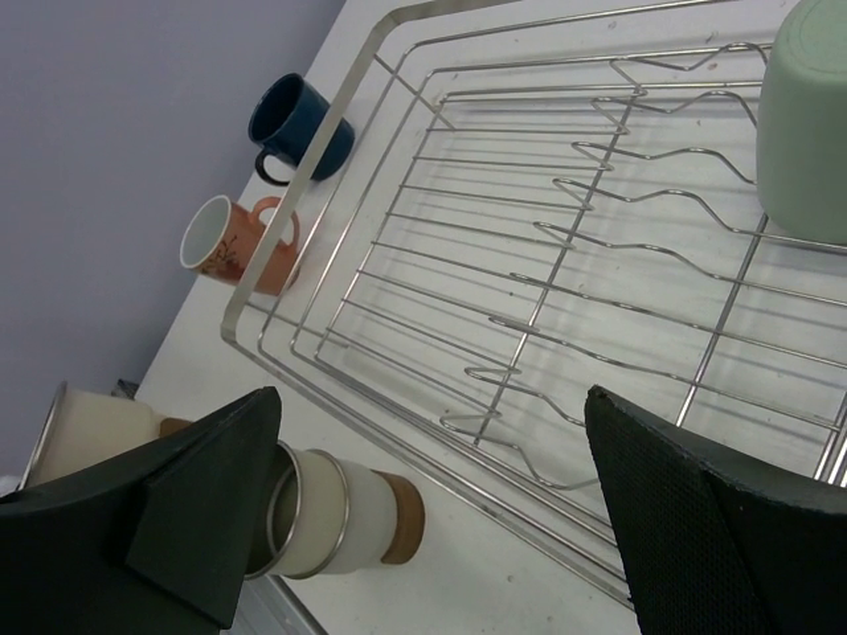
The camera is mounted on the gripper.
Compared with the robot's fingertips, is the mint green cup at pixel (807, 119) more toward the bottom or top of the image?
The mint green cup at pixel (807, 119) is nearer the top of the image than the robot's fingertips.
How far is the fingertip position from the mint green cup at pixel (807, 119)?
I estimate 0.184 m.
